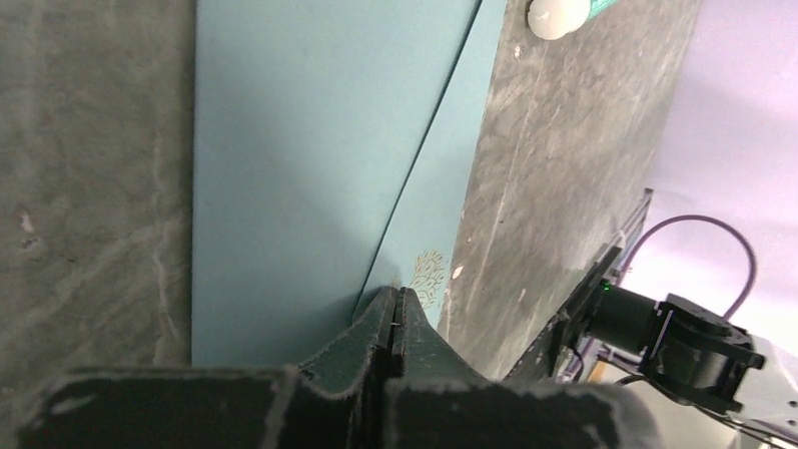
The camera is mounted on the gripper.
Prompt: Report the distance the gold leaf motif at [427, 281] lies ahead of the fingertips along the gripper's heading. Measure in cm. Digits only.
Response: 1.6

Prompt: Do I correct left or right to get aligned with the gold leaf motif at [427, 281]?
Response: right

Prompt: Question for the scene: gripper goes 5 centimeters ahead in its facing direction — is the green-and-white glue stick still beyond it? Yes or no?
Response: yes

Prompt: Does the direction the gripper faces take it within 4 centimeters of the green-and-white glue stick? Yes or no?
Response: no

